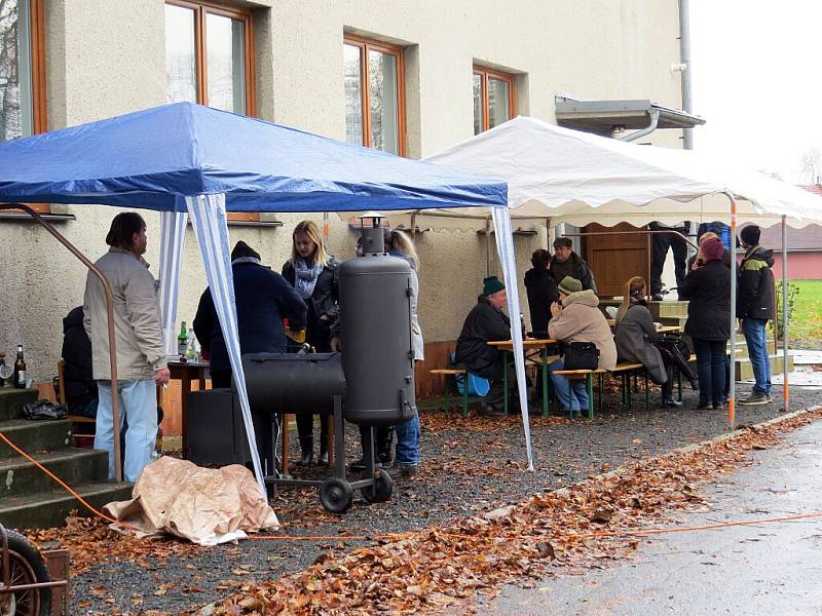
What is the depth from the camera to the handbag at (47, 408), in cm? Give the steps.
Edge pixels: (22, 409), (66, 409)
Physical size parallel to the image plane: about 30.7 cm
Apparent size = 66 - 22 = 44 px
Focal length: about 1240 px
Distance from the camera = focal length * physical size / apparent size = 1240 * 30.7 / 44 = 865.2 cm
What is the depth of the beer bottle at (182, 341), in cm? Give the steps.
Edge pixels: (182, 321), (182, 357)
Physical size parallel to the image plane: about 31.2 cm
Apparent size = 357 - 321 = 36 px
Distance from the camera = focal length * physical size / apparent size = 1240 * 31.2 / 36 = 1074.7 cm
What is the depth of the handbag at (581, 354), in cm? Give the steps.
Edge pixels: (563, 356), (599, 356)
Physical size parallel to the image plane: about 37.8 cm
Apparent size = 599 - 563 = 36 px
Distance from the camera = focal length * physical size / apparent size = 1240 * 37.8 / 36 = 1302.0 cm
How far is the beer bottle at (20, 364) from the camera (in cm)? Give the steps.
Edge pixels: (20, 344), (20, 388)
Physical size parallel to the image plane: about 32.9 cm
Apparent size = 388 - 344 = 44 px
Distance from the camera = focal length * physical size / apparent size = 1240 * 32.9 / 44 = 927.2 cm
